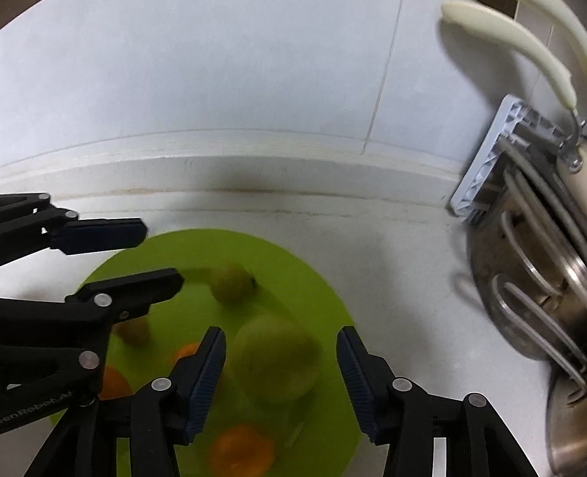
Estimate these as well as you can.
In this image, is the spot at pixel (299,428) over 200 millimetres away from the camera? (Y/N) N.
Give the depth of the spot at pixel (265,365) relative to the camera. 12.2 centimetres.
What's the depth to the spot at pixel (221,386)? 14.8 centimetres.
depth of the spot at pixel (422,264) 24.1 centimetres.
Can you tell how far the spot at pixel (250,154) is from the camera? 24.7 centimetres.
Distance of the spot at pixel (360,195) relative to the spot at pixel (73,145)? 33.2 centimetres.
